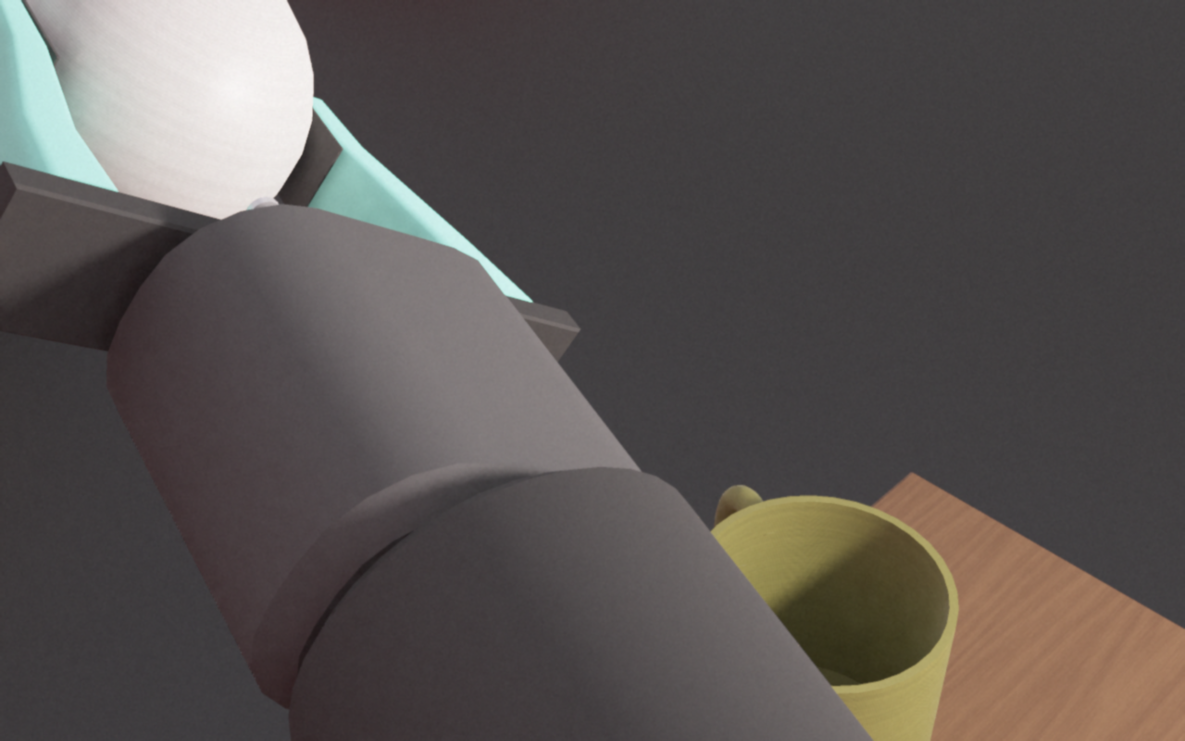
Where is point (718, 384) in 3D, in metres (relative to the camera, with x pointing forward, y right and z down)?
(1.797, 0.132, 0.015)

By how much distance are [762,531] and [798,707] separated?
1.448 feet

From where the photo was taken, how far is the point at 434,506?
20.5cm

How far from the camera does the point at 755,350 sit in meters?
1.842

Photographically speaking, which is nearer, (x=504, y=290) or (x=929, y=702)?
(x=504, y=290)

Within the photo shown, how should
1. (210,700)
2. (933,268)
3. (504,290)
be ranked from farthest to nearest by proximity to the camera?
(933,268) → (210,700) → (504,290)

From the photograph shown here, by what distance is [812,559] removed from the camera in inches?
25.23

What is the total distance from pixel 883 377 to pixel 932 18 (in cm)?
81.1

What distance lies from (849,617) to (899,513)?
107mm

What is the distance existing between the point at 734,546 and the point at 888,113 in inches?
66.18

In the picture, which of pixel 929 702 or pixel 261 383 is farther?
pixel 929 702

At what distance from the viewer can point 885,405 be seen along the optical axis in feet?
5.830

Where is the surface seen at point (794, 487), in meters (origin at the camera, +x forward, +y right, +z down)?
(1.679, 0.197, 0.114)

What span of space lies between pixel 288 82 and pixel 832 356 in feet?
5.165

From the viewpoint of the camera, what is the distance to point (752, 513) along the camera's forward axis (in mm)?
618

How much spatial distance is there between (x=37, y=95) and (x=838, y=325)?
1.664 metres

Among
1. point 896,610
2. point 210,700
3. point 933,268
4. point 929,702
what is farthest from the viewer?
point 933,268

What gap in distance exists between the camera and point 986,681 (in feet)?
2.226

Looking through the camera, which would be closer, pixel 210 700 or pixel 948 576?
pixel 948 576

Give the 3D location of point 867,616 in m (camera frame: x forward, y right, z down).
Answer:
(0.648, 0.103, 0.092)

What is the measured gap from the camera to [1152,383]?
1.812 metres

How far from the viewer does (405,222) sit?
30.3cm

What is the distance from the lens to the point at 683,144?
2.157 meters
